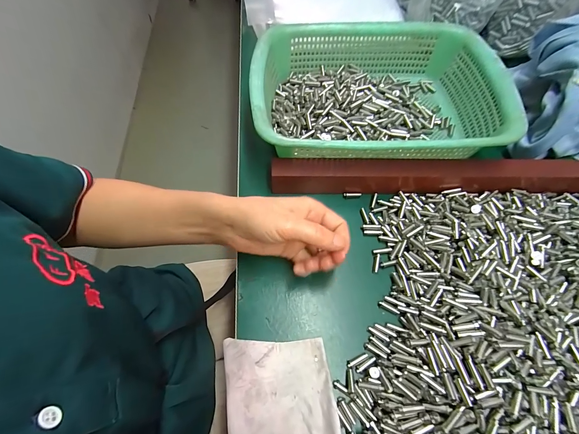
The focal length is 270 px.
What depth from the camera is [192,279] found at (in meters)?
0.467

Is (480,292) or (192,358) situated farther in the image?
(192,358)

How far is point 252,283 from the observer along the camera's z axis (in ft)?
0.917

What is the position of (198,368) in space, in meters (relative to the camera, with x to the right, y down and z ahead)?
(-0.116, 0.194, 0.346)

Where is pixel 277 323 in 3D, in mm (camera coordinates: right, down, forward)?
(-11, 104, 262)

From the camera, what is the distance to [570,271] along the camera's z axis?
271 millimetres

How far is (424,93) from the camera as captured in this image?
1.332ft

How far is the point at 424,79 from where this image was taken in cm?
41.8

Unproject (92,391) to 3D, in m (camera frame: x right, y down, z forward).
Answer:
(-0.122, 0.108, 0.167)

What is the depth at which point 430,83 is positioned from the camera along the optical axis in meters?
0.413

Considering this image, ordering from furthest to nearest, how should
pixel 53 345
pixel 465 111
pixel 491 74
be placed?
pixel 465 111, pixel 491 74, pixel 53 345

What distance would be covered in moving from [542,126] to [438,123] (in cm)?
11.0

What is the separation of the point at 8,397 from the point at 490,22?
27.06 inches

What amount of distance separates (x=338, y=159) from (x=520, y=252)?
0.204 meters

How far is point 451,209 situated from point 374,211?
83mm

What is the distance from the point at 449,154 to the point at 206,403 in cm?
42.5

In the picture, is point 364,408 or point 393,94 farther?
point 393,94

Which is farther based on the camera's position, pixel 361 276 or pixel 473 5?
pixel 473 5

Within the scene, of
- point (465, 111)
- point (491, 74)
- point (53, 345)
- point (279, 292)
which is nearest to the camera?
point (53, 345)

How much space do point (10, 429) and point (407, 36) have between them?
52.3 centimetres

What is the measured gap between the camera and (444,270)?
272 mm

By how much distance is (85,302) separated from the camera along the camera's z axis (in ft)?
0.599

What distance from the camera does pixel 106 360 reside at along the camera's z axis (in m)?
0.189
